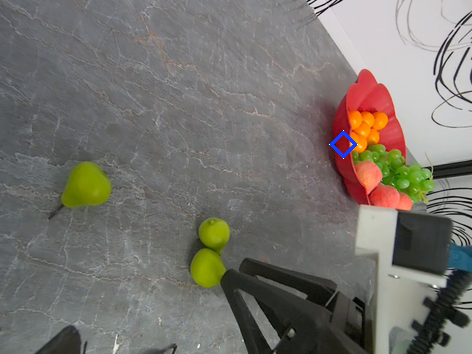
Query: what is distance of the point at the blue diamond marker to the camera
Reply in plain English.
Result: About 39.4 cm from the camera.
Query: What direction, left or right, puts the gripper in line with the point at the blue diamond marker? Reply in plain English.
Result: From what I can see, right.
